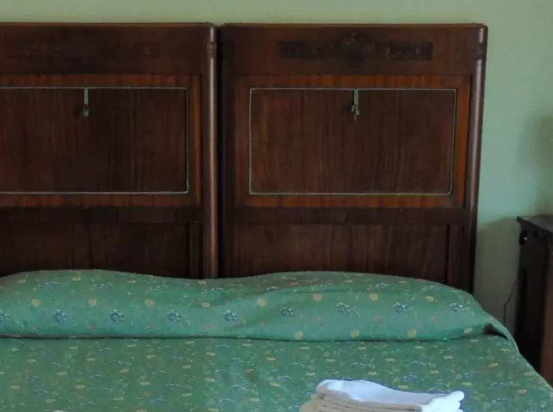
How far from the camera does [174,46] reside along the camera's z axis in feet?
8.32

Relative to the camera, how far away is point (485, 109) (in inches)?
107

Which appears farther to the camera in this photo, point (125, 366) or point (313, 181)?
point (313, 181)

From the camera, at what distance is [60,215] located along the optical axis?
2.59 m

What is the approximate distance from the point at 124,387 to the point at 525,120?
1.69 m

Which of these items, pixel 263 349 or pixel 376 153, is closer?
pixel 263 349

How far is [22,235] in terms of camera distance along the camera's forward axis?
2.62 metres

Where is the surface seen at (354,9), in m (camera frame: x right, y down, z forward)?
(0.27, -0.68, 2.65)

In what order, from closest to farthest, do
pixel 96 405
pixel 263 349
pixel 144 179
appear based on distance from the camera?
pixel 96 405, pixel 263 349, pixel 144 179

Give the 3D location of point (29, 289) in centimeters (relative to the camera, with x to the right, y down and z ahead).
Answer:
(-77, 26, 230)

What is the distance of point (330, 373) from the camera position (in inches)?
80.0

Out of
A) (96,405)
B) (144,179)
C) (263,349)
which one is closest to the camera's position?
(96,405)

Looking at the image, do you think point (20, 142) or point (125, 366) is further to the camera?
point (20, 142)

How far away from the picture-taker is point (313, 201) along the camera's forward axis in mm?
2651

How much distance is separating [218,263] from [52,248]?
0.60 m

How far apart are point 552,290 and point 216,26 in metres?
1.40

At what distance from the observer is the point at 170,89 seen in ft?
8.40

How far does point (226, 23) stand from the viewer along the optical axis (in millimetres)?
2594

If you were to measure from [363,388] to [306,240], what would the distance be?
110 cm

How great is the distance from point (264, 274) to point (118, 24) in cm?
100

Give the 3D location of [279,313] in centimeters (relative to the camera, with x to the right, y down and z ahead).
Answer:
(1, 33, 230)

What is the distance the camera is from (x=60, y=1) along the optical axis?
8.40 feet

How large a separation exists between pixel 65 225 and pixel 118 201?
0.68 ft
